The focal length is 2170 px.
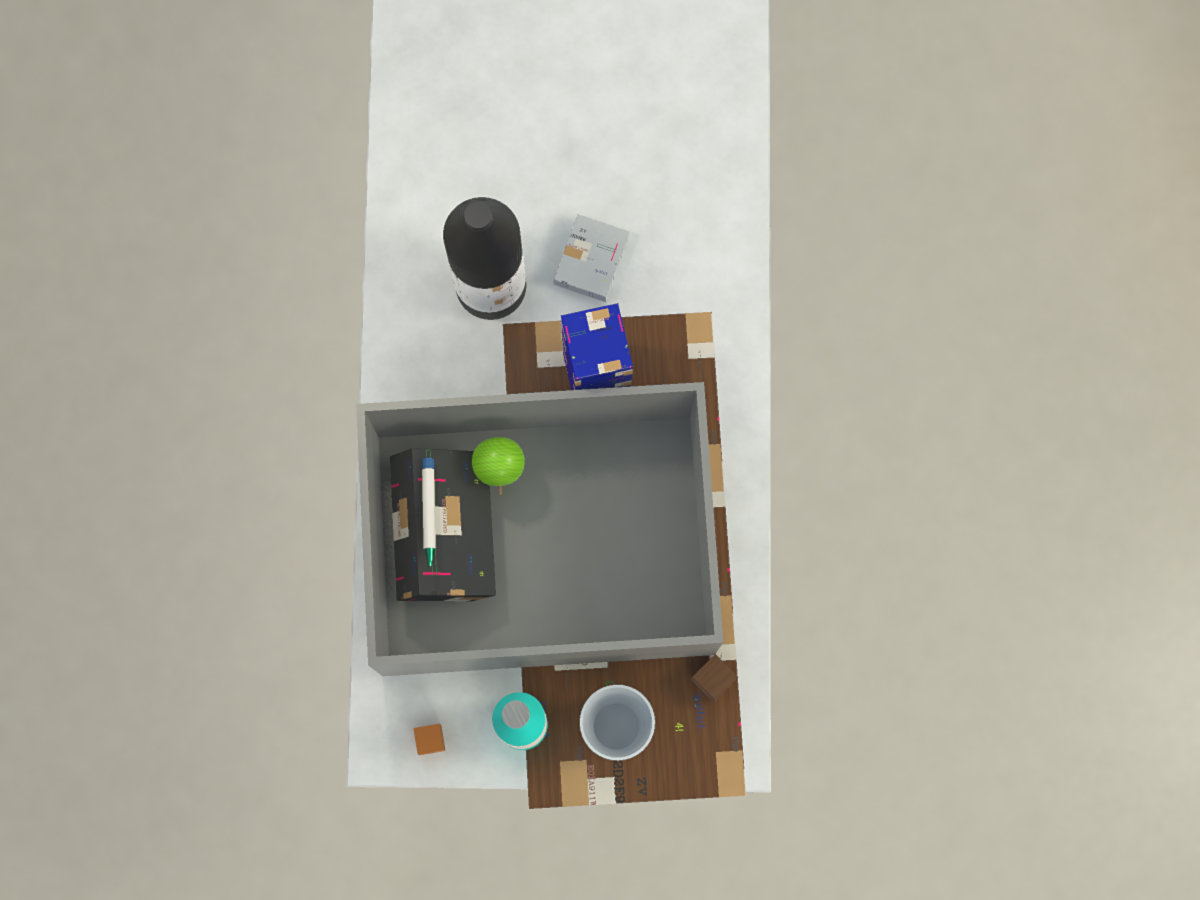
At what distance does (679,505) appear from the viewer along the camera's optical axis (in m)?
2.641

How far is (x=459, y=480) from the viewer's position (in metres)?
2.576

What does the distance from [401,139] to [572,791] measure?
0.836 meters

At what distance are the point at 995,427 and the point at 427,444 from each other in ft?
3.958

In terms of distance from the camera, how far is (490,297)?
2.574 meters

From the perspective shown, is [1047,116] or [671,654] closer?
[671,654]

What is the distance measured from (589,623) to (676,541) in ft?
0.476

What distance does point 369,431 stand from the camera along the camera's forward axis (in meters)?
2.537

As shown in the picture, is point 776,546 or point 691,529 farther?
point 776,546

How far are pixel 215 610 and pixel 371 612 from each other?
1.066 meters

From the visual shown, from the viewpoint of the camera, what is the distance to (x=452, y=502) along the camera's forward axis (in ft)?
8.416

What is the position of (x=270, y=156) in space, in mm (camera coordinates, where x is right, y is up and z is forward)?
(-544, 484, 3584)

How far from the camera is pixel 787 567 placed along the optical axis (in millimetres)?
3468

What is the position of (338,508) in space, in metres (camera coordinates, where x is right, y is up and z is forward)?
(-0.419, -0.094, 3.482)

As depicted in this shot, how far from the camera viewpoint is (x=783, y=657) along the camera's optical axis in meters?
3.443

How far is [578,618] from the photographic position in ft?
8.585
